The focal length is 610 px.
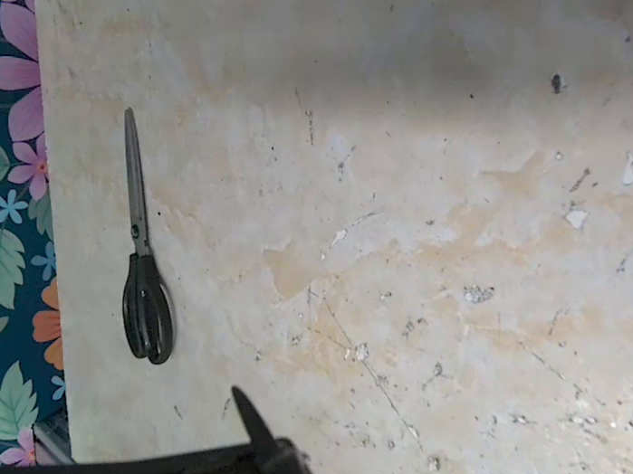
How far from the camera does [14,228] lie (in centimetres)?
58.4

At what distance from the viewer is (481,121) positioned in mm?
236

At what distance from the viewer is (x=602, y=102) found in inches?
8.03

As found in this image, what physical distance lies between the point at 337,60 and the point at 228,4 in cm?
8.7

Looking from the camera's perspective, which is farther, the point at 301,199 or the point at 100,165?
the point at 100,165

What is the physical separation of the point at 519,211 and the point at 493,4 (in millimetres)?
73

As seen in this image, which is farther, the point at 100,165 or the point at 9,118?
the point at 9,118

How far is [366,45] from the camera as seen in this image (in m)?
0.270

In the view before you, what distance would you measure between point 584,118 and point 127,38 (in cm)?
31.1

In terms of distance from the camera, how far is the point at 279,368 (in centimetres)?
34.6

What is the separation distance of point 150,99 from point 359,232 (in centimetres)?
19.1

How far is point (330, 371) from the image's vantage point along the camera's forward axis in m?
0.317

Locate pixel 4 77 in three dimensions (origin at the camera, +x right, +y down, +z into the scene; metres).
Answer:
(-0.285, -0.138, 0.556)

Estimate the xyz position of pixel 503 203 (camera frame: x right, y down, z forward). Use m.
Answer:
(0.073, -0.013, 0.235)

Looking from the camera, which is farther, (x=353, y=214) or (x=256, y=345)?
(x=256, y=345)

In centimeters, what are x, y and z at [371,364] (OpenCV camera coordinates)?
(2.7, 5.6, 29.7)

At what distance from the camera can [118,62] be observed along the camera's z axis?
424mm

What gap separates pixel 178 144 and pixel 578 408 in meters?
0.268

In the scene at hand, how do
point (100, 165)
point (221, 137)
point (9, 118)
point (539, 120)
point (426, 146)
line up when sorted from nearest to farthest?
point (539, 120)
point (426, 146)
point (221, 137)
point (100, 165)
point (9, 118)

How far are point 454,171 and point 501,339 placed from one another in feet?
0.216

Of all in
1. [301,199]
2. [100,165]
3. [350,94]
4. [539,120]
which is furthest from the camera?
[100,165]

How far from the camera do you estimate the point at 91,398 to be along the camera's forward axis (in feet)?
1.767

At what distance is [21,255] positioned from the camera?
594 mm
